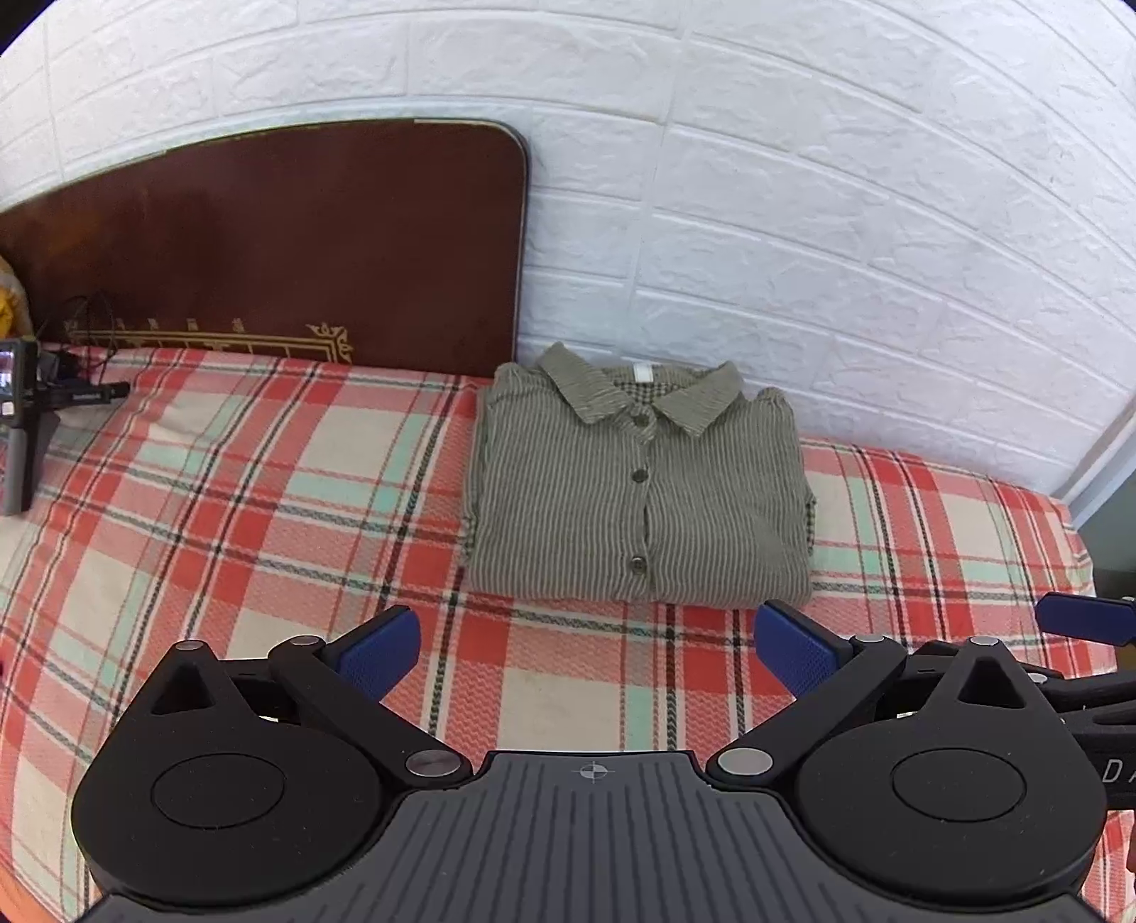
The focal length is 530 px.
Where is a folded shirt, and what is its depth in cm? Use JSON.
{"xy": [640, 498], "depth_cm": 36.1}
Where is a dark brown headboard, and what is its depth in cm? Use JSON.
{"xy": [285, 249], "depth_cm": 39.6}
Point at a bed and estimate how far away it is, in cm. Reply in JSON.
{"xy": [214, 512], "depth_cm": 36.1}
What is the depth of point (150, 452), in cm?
38.7
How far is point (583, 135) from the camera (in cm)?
32.6
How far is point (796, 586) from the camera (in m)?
0.351
